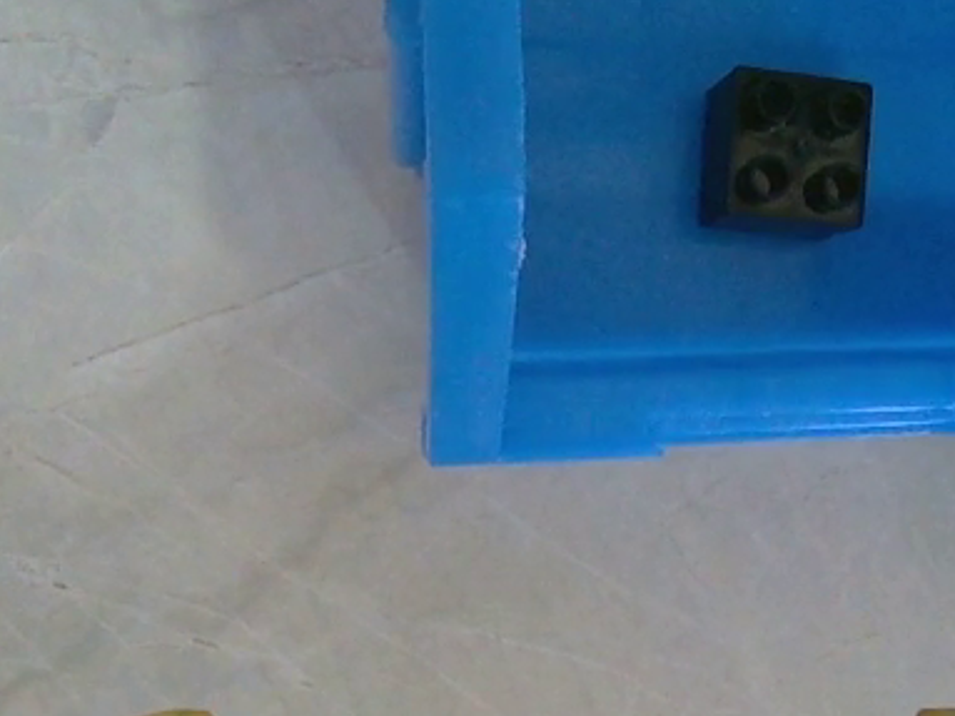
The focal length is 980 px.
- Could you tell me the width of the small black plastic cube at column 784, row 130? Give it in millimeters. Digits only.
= 35
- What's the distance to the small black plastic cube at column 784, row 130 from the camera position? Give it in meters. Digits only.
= 0.208
